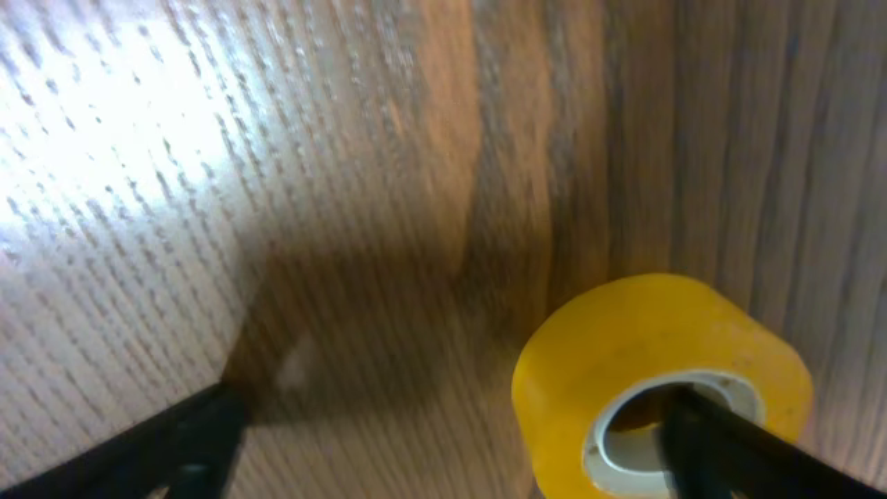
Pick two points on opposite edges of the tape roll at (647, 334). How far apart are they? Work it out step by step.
Real size: about 5.3 cm
Opposite edges: (524, 436), (769, 333)
Apparent size = sqrt((769 - 524)^2 + (436 - 333)^2) = 266 px
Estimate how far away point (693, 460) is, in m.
0.08
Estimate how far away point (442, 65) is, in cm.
7.3
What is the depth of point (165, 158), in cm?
7.4
